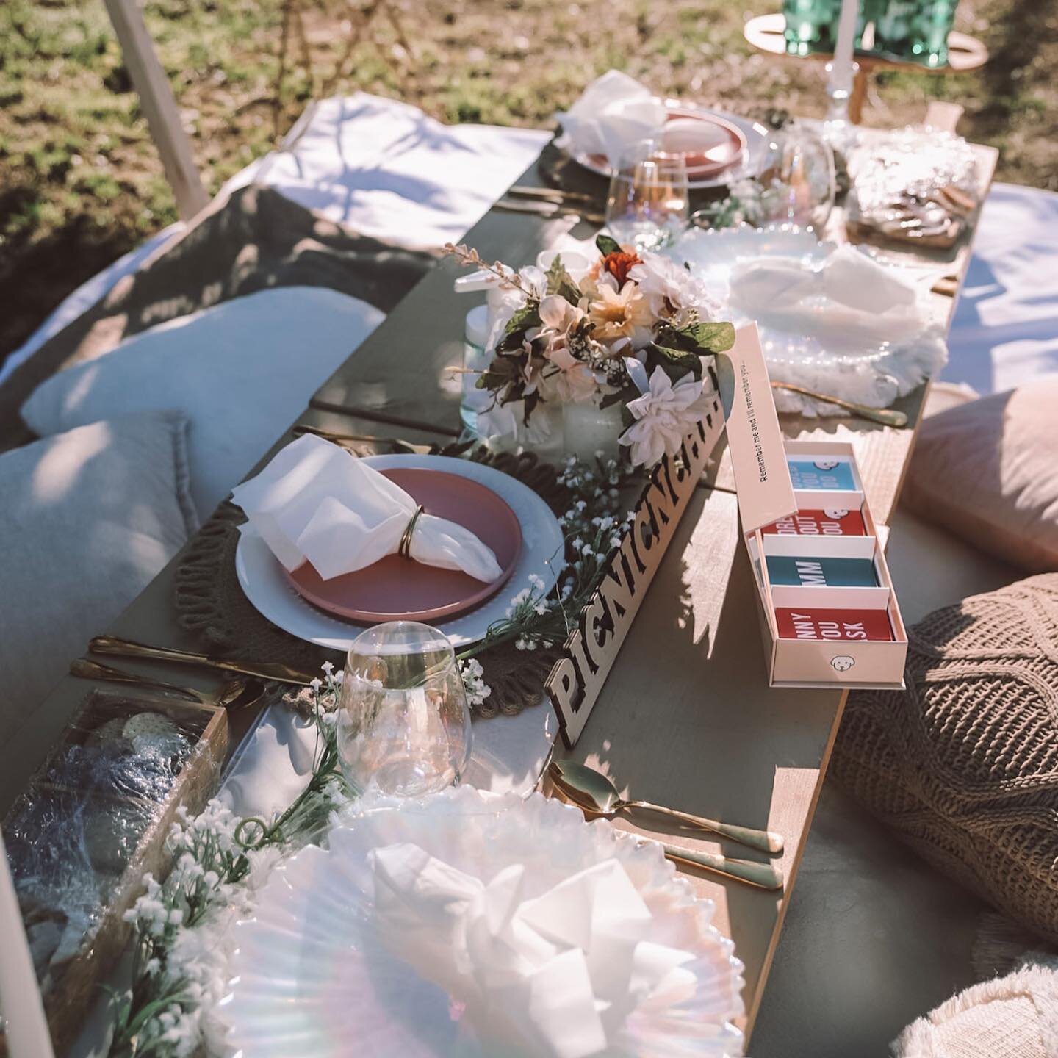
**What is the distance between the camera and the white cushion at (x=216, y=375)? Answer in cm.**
190.1

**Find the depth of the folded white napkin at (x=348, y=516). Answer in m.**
1.315

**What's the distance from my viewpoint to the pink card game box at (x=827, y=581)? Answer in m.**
1.380

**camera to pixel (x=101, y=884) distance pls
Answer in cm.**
109.0

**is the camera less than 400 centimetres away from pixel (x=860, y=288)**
yes

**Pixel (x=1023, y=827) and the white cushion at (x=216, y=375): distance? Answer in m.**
0.982

